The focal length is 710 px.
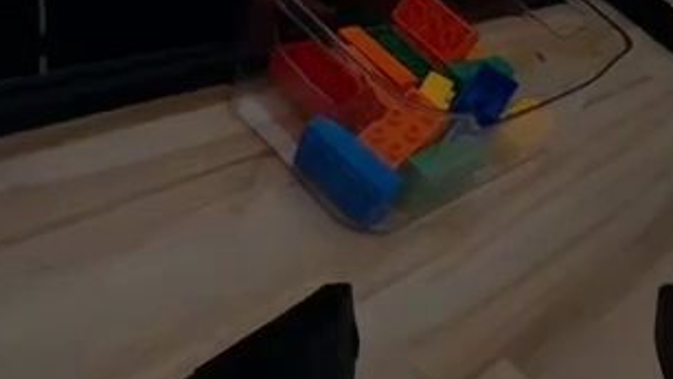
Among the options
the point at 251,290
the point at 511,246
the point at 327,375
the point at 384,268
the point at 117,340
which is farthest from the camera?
the point at 511,246

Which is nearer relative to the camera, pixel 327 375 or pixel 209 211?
pixel 327 375

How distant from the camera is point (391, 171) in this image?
1.380 ft

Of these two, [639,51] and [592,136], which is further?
[639,51]

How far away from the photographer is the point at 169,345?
343 millimetres

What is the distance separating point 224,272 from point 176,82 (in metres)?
0.144

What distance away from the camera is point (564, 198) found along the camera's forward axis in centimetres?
52.3

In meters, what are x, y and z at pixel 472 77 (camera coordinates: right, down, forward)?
(0.101, -0.083, 0.519)

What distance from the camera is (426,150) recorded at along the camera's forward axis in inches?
17.05

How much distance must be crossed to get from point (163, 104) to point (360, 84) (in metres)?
0.122

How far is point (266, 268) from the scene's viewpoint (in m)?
0.391

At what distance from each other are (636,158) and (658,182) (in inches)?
1.20

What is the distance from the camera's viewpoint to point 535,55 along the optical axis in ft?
2.227

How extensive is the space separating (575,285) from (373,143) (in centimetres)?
16.5

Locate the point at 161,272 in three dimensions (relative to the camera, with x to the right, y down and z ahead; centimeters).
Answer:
(-8.5, 4.1, 37.0)

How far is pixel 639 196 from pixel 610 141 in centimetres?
6.8

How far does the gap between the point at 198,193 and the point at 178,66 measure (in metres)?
0.098

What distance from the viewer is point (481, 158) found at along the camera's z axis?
51.4 centimetres

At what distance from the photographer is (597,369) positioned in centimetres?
40.8

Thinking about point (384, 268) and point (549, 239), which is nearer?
point (384, 268)

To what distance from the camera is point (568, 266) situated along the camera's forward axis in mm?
467

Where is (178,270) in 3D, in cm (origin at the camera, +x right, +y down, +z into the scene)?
(-7.8, 4.1, 37.4)

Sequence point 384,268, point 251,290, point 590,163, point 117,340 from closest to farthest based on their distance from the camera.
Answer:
point 117,340 < point 251,290 < point 384,268 < point 590,163
